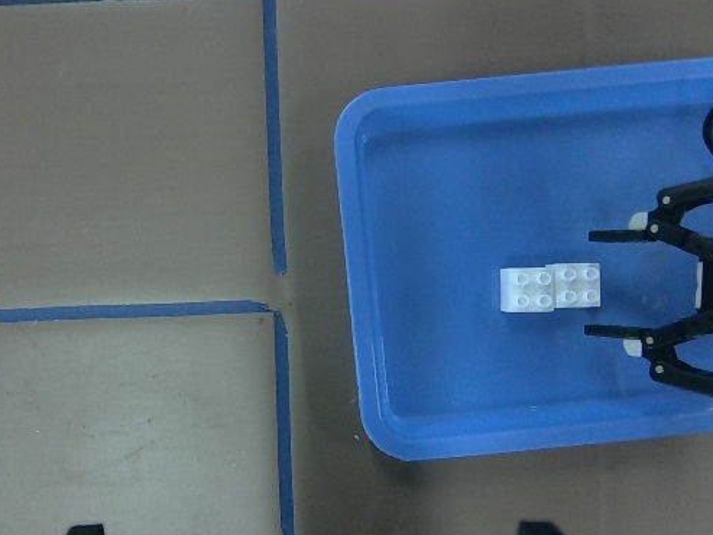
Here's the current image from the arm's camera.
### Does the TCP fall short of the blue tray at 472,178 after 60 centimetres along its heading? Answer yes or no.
No.

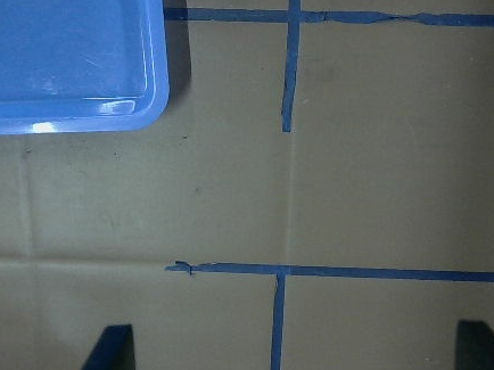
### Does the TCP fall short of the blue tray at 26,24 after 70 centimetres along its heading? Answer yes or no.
No.

